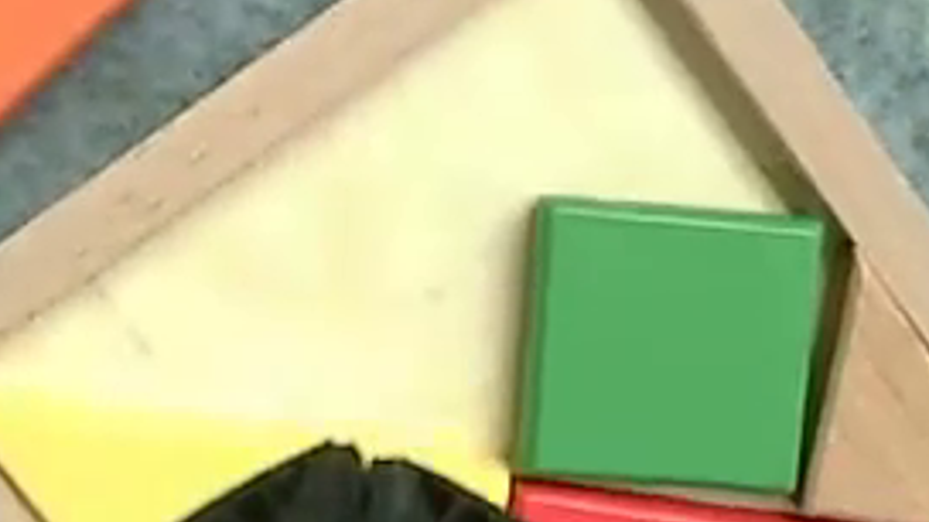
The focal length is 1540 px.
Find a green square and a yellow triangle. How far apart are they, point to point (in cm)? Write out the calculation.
Green square: at (674, 319), depth ≈ 18.8 cm
Yellow triangle: at (111, 475), depth ≈ 18.5 cm
Offset across the image ≈ 7.0 cm
Depth offset = 18.8 - 18.5 = 0.3 cm
Total distance = sqrt(offset across the image^2 + depth offset^2) = sqrt(7.0^2 + 0.3^2) = 7.0 cm
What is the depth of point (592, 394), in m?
0.19
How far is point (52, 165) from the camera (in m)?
0.19
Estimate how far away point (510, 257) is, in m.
0.19
